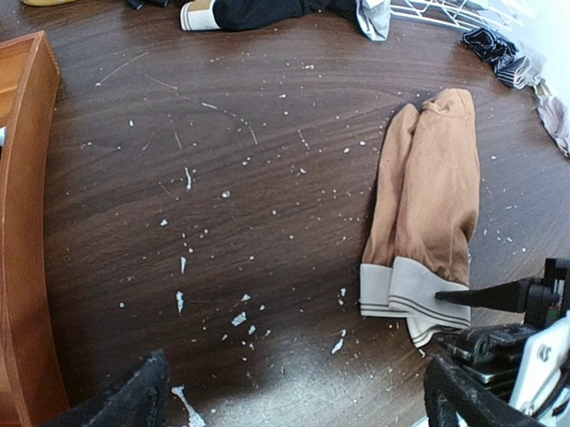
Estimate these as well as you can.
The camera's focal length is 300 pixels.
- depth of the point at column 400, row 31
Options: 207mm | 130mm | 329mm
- 329mm
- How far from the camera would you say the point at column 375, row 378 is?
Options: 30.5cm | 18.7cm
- 18.7cm
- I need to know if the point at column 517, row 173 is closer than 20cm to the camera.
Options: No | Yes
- No
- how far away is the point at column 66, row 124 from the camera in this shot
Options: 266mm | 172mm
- 172mm
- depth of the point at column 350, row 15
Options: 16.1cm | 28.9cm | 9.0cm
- 28.9cm
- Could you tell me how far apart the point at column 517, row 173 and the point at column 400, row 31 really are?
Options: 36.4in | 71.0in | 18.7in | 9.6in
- 9.6in
